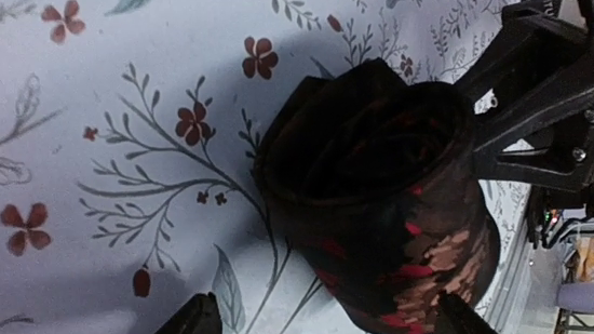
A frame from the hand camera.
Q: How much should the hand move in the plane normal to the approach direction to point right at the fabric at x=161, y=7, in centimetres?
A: Left: 5.1 centimetres; up: 7.7 centimetres
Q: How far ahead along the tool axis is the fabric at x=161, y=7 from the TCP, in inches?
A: ~1.8 inches
